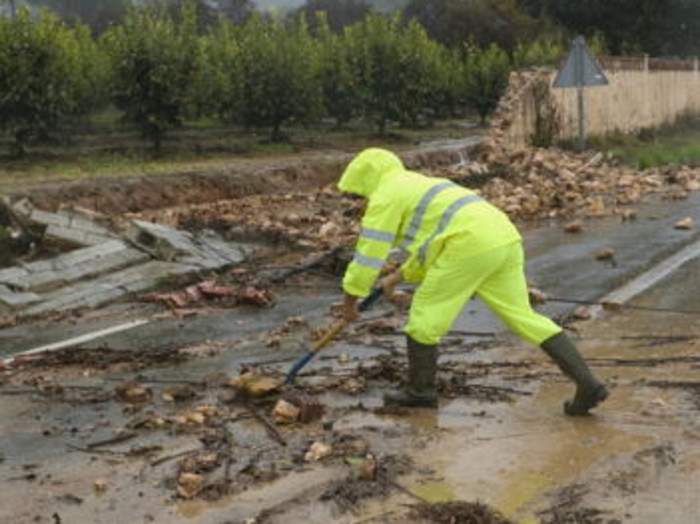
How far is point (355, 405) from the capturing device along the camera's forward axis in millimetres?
6100

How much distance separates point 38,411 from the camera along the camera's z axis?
20.7 ft

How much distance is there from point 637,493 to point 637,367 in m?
2.19

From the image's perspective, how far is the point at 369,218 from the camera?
5.68 metres

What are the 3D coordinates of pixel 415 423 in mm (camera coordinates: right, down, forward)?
(354, 868, 5679)

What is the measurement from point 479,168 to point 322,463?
15.0 meters

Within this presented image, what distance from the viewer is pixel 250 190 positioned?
17.0 metres

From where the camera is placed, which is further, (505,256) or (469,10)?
(469,10)

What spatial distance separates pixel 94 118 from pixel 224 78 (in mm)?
5963

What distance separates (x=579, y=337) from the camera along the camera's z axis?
749cm

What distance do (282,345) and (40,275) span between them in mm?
3531

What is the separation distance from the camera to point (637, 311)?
8211mm

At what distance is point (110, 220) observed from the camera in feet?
38.3

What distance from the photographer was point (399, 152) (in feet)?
71.0

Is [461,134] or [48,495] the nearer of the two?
[48,495]

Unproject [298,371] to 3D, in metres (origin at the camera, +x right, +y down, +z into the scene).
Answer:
(-0.33, 0.69, 6.65)

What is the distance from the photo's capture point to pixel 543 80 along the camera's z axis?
22.9 m

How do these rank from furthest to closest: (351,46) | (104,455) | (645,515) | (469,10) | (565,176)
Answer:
1. (469,10)
2. (351,46)
3. (565,176)
4. (104,455)
5. (645,515)

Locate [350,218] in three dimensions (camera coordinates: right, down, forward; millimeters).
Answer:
(1, -598, 14311)

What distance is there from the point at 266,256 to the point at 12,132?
8435 mm

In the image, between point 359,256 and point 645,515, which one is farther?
point 359,256

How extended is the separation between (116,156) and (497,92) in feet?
43.5

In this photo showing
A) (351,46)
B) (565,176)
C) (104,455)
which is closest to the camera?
(104,455)
